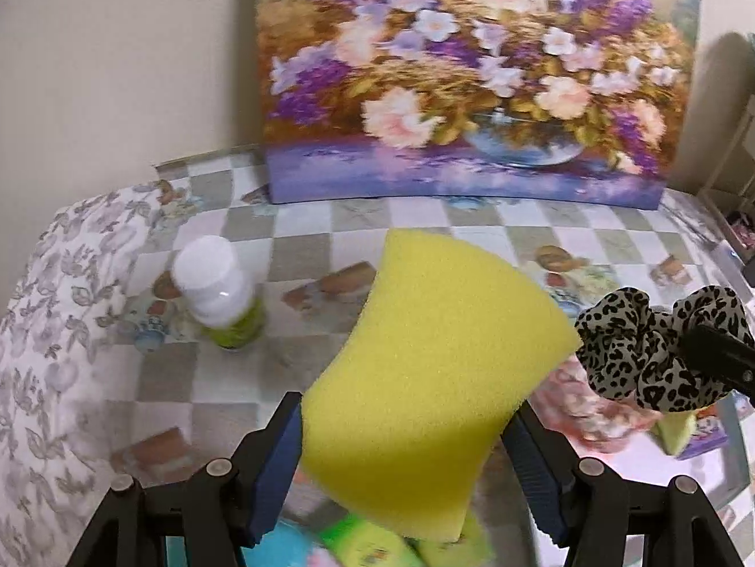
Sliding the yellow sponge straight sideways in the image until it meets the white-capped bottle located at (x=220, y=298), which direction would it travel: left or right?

left

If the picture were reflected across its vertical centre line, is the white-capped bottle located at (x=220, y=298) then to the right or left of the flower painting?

right

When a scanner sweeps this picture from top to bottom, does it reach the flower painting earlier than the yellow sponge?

yes

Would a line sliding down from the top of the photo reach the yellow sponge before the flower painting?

no

